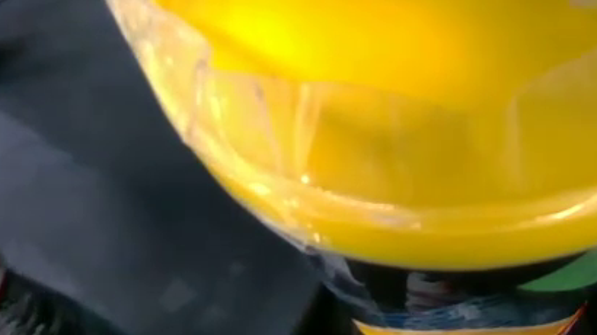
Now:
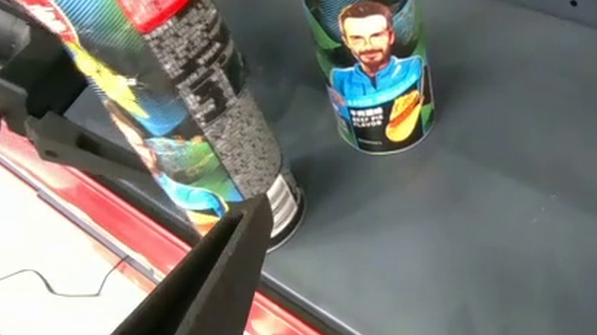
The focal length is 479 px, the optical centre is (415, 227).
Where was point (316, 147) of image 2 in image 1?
out of view
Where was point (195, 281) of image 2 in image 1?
on the gripper
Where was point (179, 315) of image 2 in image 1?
on the gripper
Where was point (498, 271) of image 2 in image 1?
out of view
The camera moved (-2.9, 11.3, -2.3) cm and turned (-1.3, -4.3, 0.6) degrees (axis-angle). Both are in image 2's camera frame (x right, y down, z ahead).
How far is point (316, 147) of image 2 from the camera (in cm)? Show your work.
Match in image 1: out of view, so can't triangulate
Estimated depth ≈ 29.9 cm
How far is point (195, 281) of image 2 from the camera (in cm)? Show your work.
Match in image 1: it moves with the camera, so can't triangulate
Estimated depth ≈ 8.7 cm
